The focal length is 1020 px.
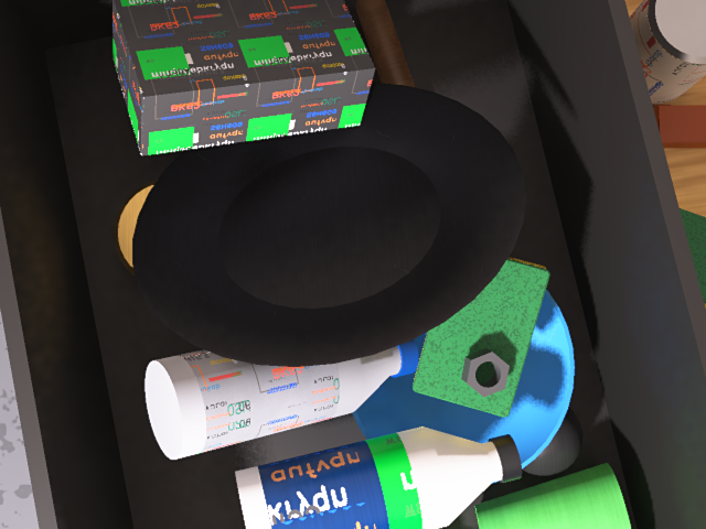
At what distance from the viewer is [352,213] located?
70.2 cm

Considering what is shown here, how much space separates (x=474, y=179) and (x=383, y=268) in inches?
3.64

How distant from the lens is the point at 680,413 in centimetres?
65.0

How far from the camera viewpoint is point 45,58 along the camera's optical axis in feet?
2.708

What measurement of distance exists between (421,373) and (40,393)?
0.241m

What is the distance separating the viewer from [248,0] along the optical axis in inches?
28.56

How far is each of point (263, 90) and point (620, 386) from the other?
34.0cm

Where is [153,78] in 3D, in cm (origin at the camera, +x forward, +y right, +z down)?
(66.7, -13.0, -12.2)

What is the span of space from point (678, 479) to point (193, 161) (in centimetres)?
40.4

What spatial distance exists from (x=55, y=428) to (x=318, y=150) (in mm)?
277

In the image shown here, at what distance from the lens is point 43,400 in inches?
23.53

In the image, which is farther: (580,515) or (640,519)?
(640,519)

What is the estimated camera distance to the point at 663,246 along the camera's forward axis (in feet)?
2.026

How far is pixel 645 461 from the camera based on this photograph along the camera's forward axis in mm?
739

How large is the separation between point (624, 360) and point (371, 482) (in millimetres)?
218

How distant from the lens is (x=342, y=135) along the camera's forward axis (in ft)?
2.480

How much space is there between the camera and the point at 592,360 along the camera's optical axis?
2.666 ft

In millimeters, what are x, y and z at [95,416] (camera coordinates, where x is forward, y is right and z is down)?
(730, -185, 109)

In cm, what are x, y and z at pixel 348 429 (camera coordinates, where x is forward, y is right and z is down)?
(79.8, -0.4, 12.9)

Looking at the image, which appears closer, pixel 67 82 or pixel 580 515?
pixel 580 515
